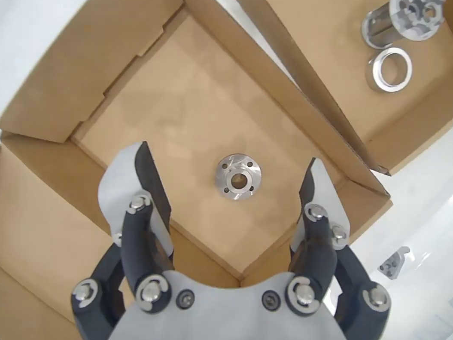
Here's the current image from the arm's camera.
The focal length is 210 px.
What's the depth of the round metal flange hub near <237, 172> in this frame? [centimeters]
Estimated at 24.7 cm.
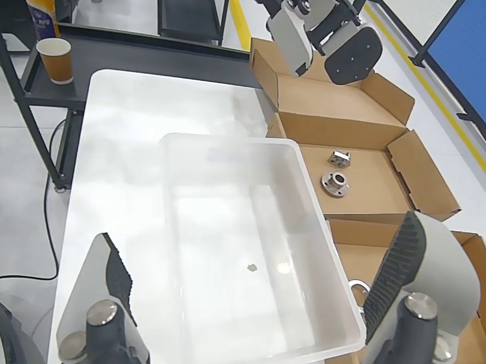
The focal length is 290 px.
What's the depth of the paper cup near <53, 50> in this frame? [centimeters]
Estimated at 65.3 cm.
